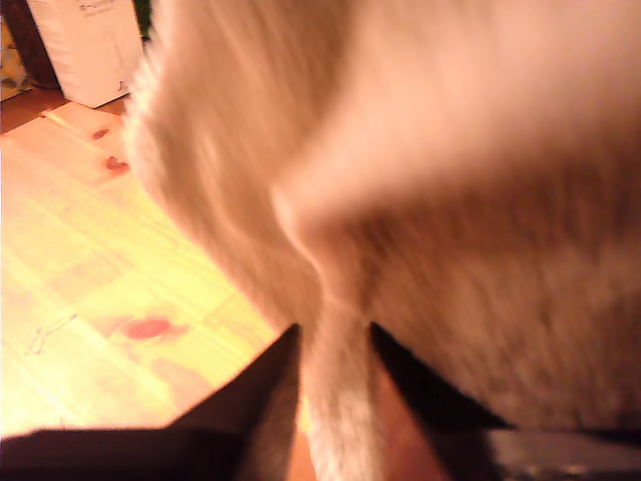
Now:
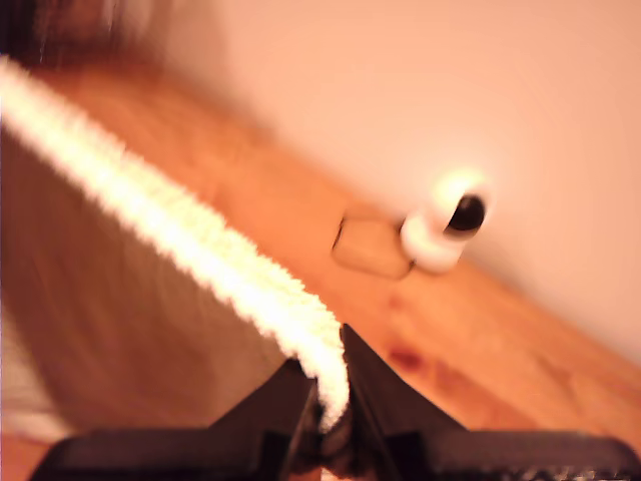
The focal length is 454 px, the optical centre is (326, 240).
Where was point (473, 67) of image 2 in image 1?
out of view
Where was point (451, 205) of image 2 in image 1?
out of view
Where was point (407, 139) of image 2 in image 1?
out of view
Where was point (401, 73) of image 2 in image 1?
out of view
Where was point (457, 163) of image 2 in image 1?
out of view
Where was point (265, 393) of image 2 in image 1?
on the gripper
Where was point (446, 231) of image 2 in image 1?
out of view
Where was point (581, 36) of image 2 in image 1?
out of view
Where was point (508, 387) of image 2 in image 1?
out of view
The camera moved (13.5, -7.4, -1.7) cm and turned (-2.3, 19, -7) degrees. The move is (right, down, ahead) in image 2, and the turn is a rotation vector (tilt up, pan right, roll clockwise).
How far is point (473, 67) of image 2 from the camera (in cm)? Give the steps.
Same point in image 1: out of view, so can't triangulate
Depth by eye: about 57.6 cm
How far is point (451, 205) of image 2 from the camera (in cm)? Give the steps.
Same point in image 1: out of view, so can't triangulate
Depth by eye: about 59.8 cm
